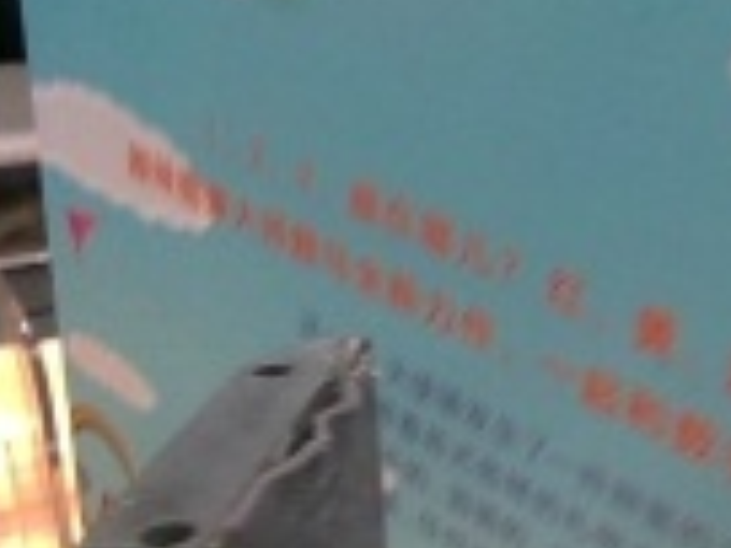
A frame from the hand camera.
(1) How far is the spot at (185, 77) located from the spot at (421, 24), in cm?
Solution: 5.7
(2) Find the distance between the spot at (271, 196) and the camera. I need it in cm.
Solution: 19.7
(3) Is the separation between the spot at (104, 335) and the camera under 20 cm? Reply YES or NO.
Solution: NO
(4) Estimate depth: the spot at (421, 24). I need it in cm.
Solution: 16.2
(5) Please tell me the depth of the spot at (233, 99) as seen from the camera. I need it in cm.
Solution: 19.7
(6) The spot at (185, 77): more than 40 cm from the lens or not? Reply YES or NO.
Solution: NO
